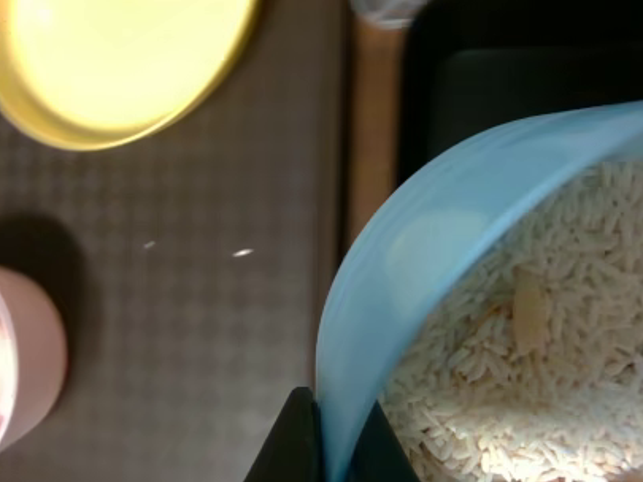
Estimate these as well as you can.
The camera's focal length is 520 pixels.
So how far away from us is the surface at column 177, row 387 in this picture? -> 27.2 centimeters
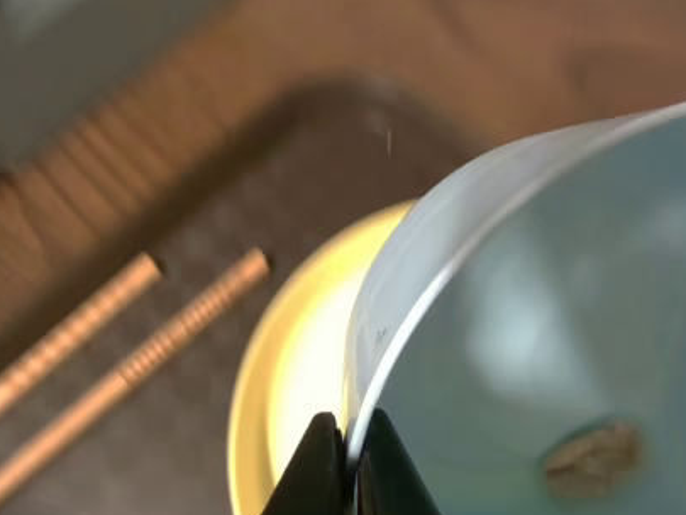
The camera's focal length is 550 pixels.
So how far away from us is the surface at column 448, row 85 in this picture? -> 28.1 centimeters
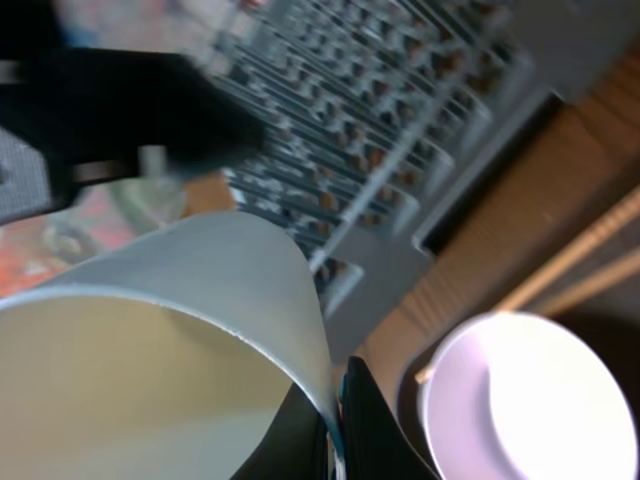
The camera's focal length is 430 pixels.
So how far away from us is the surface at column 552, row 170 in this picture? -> 30.7 centimeters
